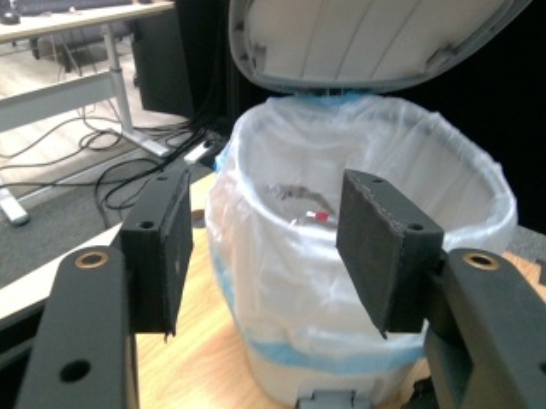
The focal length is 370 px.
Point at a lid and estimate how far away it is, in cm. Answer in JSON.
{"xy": [311, 46], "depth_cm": 29.9}
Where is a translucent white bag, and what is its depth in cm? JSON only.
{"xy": [304, 137], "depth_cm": 35.2}
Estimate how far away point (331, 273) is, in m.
0.212
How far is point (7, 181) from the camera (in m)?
1.816
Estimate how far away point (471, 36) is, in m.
0.274
